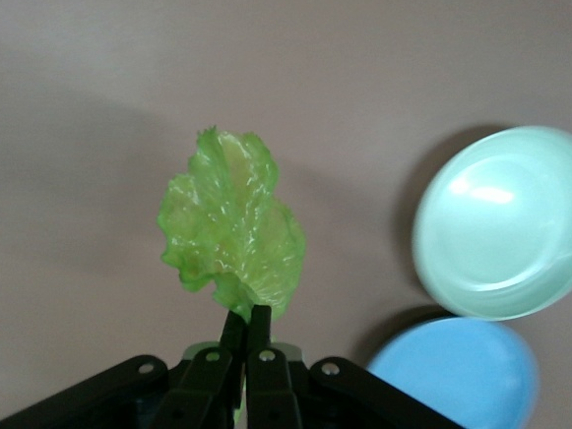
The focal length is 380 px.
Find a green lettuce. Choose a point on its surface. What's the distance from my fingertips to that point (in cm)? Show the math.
Where the fingertips would meet: at (248, 341), depth ≈ 16.4 cm
Green lettuce: at (233, 236), depth ≈ 17.0 cm
Ahead = object depth - fingertip depth = 17.0 - 16.4 = 0.6 cm
Right of the fingertips ≈ -0.7 cm
Down from the fingertips ≈ -4.5 cm
Straight-line distance = sqrt(ahead^2 + right^2 + down^2) = sqrt(0.6^2 + (-0.7)^2 + (-4.5)^2) = 4.6 cm
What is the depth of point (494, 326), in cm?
41.1
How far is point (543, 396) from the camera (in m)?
0.452
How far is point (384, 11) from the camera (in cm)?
34.8
